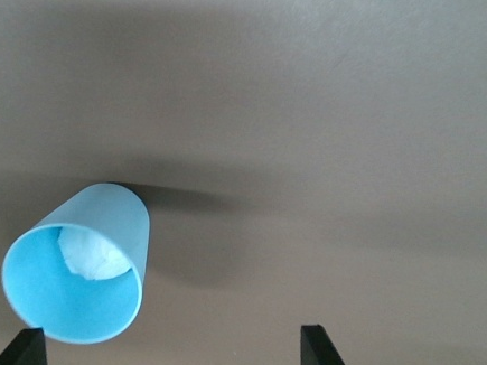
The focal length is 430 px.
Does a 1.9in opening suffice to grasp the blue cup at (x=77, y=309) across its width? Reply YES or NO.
NO

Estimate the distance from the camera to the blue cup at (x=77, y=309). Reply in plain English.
The camera sees the blue cup at (x=77, y=309) at a depth of 10.7in.

